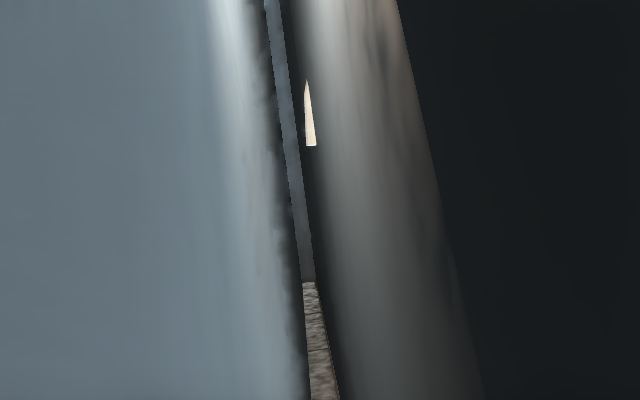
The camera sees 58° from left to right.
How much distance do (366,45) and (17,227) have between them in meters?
0.285

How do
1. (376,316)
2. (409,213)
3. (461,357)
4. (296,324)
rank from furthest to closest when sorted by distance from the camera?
(296,324) → (376,316) → (409,213) → (461,357)

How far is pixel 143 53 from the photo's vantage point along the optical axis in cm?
19.7

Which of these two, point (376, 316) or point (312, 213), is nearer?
point (376, 316)

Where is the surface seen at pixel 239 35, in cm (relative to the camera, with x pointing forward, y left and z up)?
(73.4, 10.3, 21.1)

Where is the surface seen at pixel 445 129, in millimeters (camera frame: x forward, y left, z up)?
(199, -44, 24)

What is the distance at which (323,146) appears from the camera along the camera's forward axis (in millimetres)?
948

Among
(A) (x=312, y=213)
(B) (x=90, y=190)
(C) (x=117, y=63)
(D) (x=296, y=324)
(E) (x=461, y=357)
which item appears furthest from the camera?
(A) (x=312, y=213)

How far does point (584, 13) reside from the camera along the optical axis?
0.100m

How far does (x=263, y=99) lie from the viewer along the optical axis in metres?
1.280

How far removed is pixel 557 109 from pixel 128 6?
13.8 centimetres

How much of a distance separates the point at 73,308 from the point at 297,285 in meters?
2.188

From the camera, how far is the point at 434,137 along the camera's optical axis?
215 millimetres

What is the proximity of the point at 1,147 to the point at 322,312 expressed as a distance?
10.037 feet

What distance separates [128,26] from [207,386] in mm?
140

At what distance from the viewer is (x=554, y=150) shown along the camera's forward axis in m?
0.119

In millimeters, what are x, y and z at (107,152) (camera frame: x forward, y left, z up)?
(144, 54, 12)

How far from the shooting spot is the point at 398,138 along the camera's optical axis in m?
0.287

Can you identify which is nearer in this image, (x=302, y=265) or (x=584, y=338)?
(x=584, y=338)

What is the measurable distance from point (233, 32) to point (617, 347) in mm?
592

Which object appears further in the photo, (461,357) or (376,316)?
(376,316)

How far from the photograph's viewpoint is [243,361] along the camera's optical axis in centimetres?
35.0

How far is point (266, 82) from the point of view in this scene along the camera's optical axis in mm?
1716
